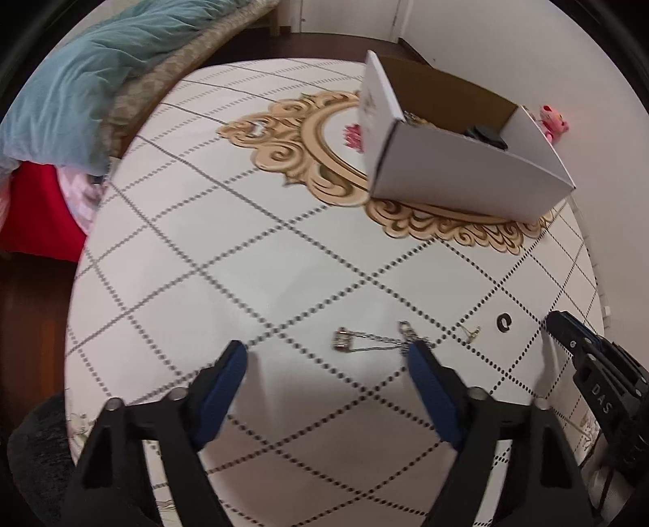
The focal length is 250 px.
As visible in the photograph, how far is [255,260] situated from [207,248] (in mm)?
35

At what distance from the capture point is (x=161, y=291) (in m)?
0.134

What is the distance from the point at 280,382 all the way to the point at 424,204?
0.520 feet

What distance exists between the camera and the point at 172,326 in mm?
128

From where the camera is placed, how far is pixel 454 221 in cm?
17.3

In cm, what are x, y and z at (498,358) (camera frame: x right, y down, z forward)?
(12.2, 5.9, 13.9)

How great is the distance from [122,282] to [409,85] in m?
0.291

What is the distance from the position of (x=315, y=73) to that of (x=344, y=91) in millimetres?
59

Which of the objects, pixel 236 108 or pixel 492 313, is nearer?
pixel 492 313

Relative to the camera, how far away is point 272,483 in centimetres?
10.2

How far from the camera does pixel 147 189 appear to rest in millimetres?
160

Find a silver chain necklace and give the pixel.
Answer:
(373, 341)

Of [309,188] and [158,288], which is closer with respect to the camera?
[158,288]

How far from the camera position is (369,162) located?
0.163m

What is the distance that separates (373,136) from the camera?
149 mm

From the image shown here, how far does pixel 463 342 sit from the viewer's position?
0.142 m

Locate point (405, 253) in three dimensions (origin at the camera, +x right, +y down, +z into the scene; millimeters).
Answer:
(52, -14, 158)

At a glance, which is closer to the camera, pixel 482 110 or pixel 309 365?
pixel 309 365
